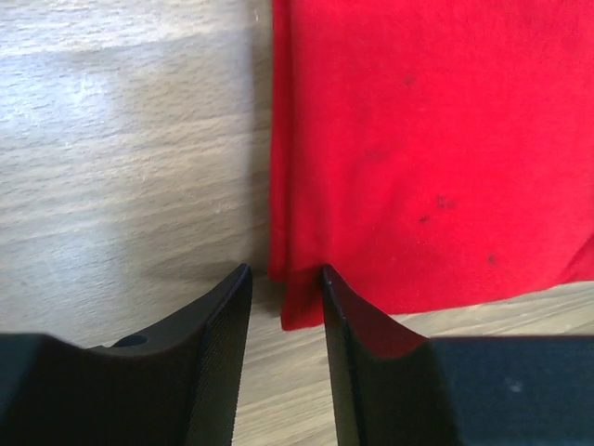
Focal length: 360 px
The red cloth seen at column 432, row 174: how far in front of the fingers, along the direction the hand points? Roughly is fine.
In the pointing direction, the distance still to close between the jaws and the red cloth is 33mm.
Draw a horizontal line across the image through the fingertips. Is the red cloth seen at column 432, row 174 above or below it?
The red cloth seen at column 432, row 174 appears above the fingertips in the image.
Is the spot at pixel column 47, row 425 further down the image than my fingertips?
Yes.
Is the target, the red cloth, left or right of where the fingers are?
Relative to the end effector, the red cloth falls on the right.
